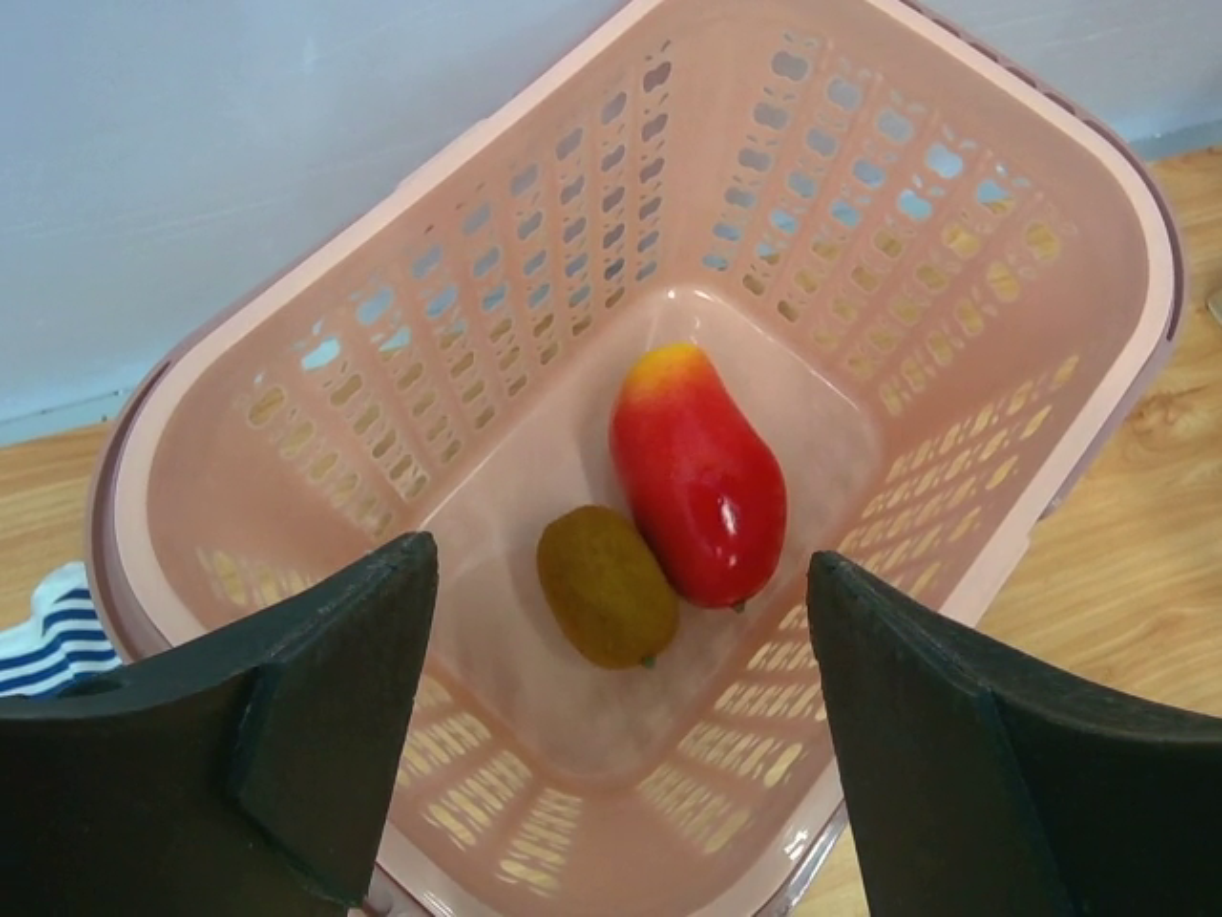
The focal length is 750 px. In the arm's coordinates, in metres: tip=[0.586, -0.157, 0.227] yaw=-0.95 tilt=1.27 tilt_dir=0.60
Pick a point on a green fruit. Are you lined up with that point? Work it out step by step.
Green fruit: pixel (608, 593)
Where the gripper would land if it went straight down: (602, 678)
Error right in the picture: about 0.001 m
Error up in the picture: about 0.029 m
Picture right, in the arm's axes = (cos(yaw), sin(yaw)) = (cos(-0.95), sin(-0.95)) = (0.582, -0.813)
Picture up, in the arm's axes = (-sin(yaw), cos(yaw)) = (0.813, 0.582)
Move = error right * picture right + error up * picture up = 0.001 * (0.582, -0.813) + 0.029 * (0.813, 0.582) = (0.024, 0.016) m
Target = tip + move = (0.586, -0.157) + (0.024, 0.016) = (0.610, -0.141) m
Distance to move = sqrt(0.024^2 + 0.016^2) = 0.029 m
Lined up (within 0.02 m)? 0.029 >= 0.02, so no
